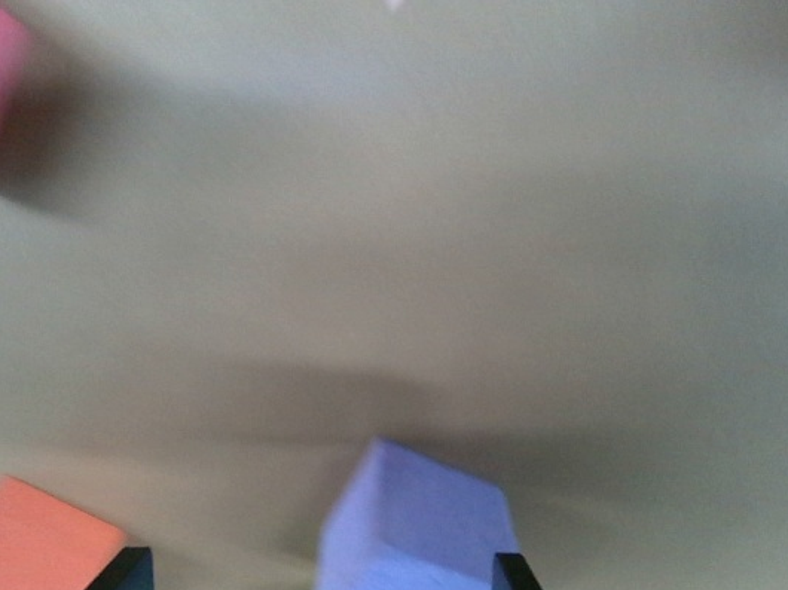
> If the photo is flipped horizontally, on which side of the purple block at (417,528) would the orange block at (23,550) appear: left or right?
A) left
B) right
B)
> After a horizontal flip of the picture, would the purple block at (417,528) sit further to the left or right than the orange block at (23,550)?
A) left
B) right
A)
